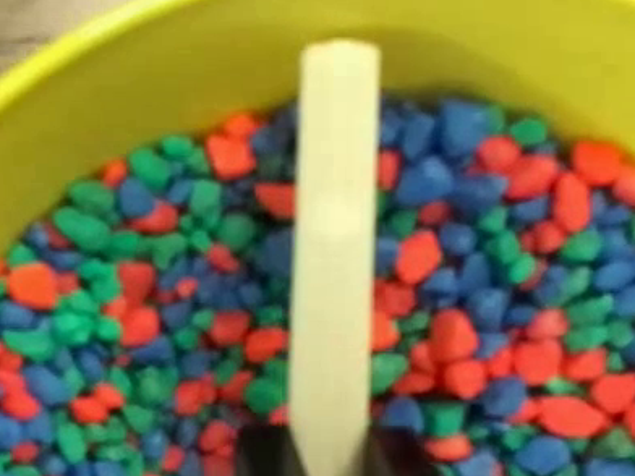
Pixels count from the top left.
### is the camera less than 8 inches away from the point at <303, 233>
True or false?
True.

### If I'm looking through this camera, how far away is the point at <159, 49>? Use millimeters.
153 millimeters from the camera.

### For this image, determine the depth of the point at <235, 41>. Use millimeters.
It's roughly 160 millimeters from the lens.

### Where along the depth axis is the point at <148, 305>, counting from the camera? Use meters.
I'd estimate 0.175 meters.

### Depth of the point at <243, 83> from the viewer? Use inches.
That's 6.7 inches.

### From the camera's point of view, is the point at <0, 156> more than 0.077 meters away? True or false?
True.

